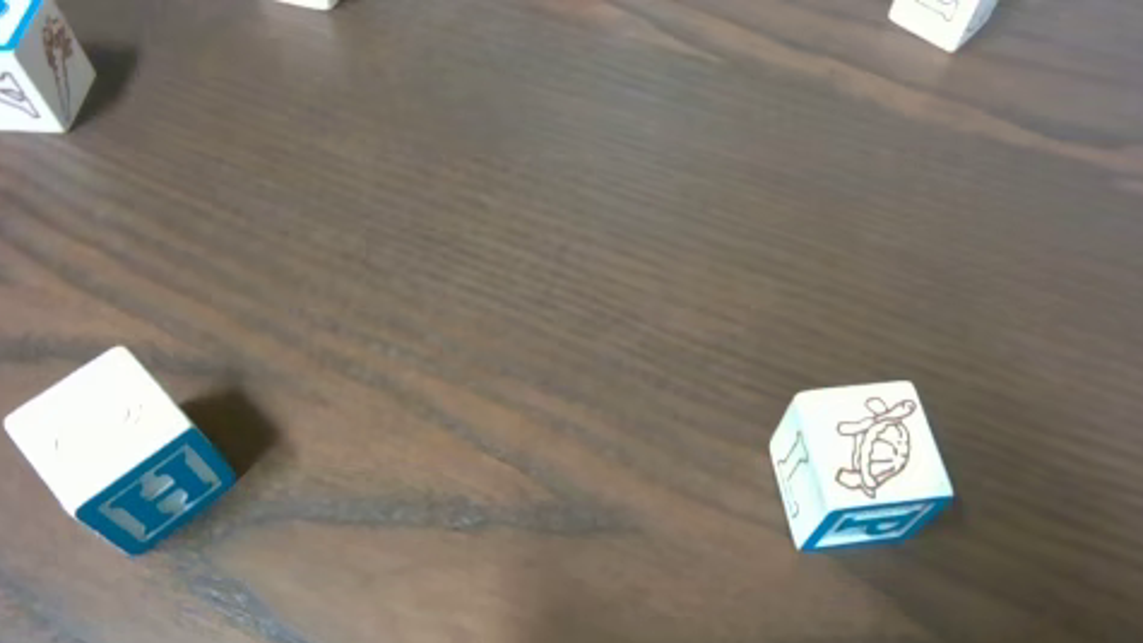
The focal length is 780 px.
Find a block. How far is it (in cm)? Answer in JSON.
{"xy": [133, 470], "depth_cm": 16.7}
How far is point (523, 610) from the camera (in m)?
0.185
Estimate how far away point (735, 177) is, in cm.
25.3
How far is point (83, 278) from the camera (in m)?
0.224
